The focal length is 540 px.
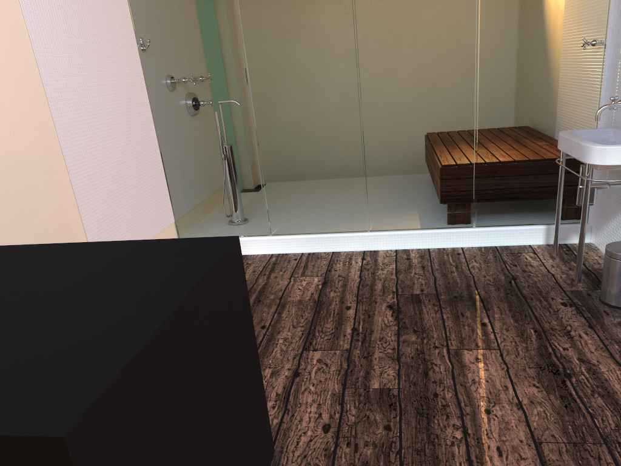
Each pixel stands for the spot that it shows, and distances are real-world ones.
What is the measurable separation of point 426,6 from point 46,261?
2582mm

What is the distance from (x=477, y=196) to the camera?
3.42 m

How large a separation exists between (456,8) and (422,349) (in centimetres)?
198

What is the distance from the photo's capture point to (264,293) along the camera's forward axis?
10.1 ft

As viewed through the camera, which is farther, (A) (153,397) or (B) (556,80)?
(B) (556,80)

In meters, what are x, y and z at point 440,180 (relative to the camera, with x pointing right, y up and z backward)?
(0.83, 0.47, -3.41)

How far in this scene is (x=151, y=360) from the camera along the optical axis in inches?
37.4

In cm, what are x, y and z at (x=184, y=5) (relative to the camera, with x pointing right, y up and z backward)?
(-77, 151, -326)

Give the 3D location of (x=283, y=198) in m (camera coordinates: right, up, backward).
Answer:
(-0.18, 0.37, -3.60)

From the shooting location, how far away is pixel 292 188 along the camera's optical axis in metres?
3.57

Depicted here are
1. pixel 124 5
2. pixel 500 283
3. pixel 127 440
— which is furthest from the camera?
pixel 124 5

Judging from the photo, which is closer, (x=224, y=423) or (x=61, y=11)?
(x=224, y=423)

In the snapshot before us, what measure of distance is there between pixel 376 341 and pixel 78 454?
1.83 meters

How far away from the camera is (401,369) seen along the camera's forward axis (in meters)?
2.22

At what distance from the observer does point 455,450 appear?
1748mm

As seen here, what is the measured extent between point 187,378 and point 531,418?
51.3 inches

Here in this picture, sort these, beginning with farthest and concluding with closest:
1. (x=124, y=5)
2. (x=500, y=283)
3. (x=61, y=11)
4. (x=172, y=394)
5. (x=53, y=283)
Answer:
1. (x=124, y=5)
2. (x=500, y=283)
3. (x=61, y=11)
4. (x=53, y=283)
5. (x=172, y=394)

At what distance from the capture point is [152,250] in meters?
1.43

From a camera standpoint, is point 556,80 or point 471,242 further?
point 471,242

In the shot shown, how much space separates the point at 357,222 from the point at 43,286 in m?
2.55

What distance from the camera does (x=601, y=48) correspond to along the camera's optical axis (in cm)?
302

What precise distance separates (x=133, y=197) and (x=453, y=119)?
6.52 feet

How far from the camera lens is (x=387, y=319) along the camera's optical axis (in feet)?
8.68
